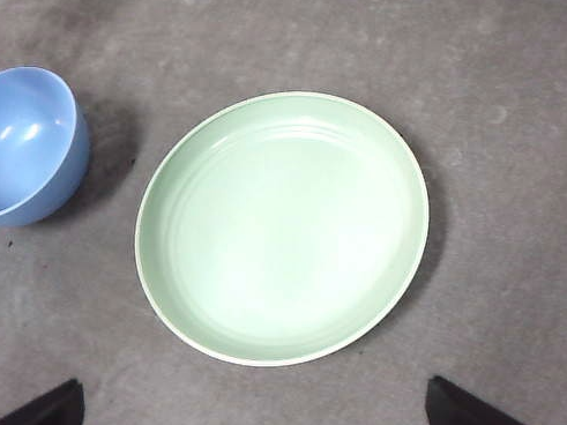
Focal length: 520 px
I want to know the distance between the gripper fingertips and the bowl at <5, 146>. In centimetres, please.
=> 41.8
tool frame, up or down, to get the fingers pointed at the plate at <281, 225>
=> down
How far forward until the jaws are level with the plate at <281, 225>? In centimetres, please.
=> 25.2
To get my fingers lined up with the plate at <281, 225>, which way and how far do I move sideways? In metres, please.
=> 0.018 to the right
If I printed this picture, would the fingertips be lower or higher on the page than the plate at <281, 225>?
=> lower
